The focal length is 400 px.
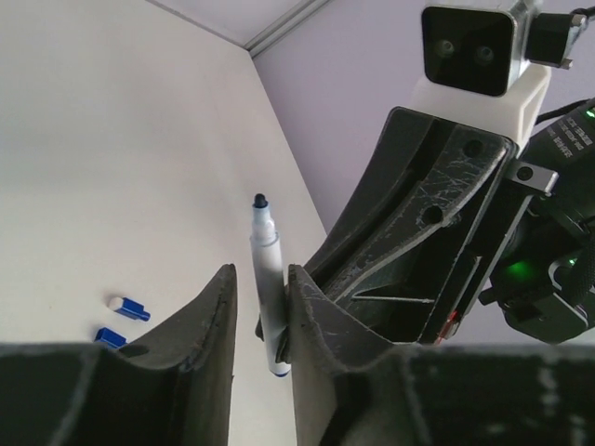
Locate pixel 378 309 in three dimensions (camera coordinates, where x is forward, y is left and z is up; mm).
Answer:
(182, -36, -39)

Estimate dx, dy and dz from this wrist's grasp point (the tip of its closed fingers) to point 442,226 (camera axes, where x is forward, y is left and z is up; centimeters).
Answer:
(2.0, -7.2, 1.7)

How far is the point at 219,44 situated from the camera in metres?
0.771

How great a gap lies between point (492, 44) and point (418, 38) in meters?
0.688

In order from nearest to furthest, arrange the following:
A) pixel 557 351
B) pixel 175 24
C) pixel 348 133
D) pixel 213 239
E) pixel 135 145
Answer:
pixel 557 351 → pixel 135 145 → pixel 213 239 → pixel 175 24 → pixel 348 133

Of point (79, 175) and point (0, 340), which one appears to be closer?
point (0, 340)

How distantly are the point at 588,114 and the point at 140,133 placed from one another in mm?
433

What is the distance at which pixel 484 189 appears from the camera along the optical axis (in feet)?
0.578

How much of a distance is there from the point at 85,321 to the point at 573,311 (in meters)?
0.358

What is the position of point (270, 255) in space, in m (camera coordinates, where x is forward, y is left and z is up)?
(0.119, 0.008, -0.010)

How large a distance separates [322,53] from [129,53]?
46.2 centimetres

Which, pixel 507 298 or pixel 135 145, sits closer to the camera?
pixel 507 298

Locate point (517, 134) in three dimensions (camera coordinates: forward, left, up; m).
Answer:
(0.183, -0.096, 0.039)

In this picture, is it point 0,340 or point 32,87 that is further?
point 32,87

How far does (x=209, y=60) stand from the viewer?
2.322ft

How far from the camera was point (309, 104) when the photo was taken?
887 millimetres

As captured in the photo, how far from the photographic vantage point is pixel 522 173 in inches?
7.10

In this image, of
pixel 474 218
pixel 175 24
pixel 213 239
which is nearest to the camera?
pixel 474 218

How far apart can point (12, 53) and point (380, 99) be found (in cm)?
64.6

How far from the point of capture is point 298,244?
71.3 cm

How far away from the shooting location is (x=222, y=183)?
1.923 ft

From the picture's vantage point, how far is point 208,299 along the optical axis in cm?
10.4

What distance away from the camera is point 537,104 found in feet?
0.623

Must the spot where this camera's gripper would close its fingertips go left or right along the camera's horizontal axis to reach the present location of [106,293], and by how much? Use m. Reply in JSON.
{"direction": "left", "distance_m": 0.163}

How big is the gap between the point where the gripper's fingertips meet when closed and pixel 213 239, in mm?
382

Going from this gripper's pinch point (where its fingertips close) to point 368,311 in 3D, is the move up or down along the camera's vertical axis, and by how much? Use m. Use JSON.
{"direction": "down", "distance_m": 0.020}
